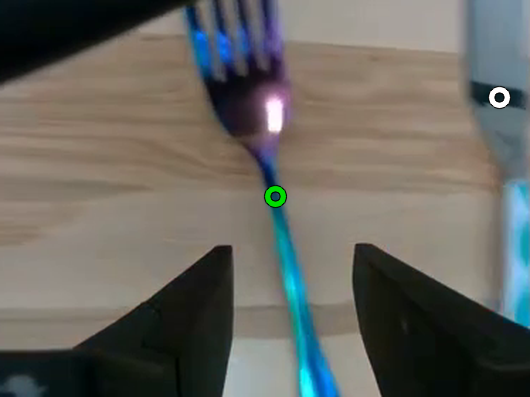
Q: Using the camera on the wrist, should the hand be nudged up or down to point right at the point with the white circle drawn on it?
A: up
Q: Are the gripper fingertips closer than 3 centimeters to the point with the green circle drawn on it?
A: Nope
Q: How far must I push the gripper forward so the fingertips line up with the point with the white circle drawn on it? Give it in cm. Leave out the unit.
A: 6.2
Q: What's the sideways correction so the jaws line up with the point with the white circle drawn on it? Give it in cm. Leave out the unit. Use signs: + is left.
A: -7.3
